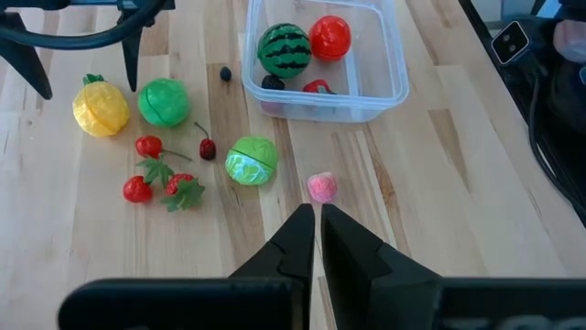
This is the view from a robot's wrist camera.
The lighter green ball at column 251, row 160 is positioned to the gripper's left.
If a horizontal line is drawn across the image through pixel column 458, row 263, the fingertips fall above it.
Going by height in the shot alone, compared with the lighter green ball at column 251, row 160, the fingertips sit lower.
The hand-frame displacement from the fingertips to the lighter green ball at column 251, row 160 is 5.3 cm to the left, 3.5 cm down and 17.2 cm forward.
